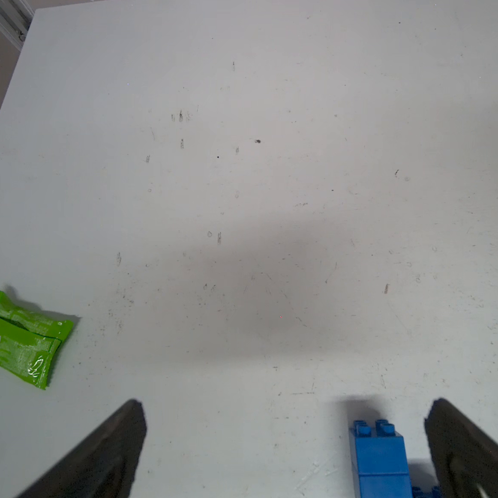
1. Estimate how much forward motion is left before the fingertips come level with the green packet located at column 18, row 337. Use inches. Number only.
5
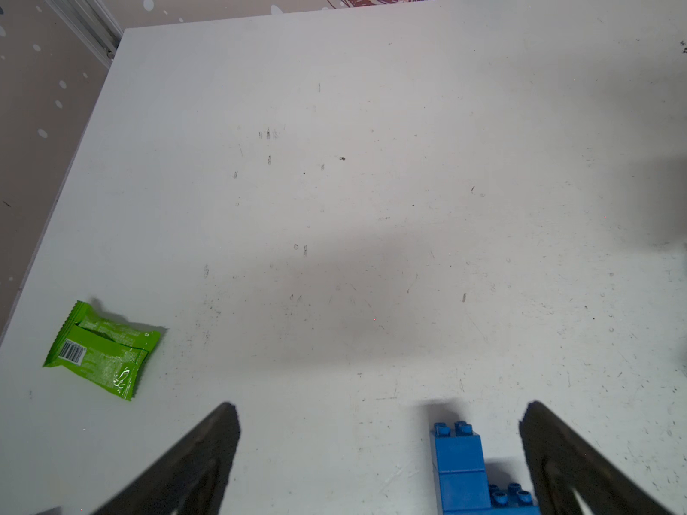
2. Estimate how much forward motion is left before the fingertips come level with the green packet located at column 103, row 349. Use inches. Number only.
5
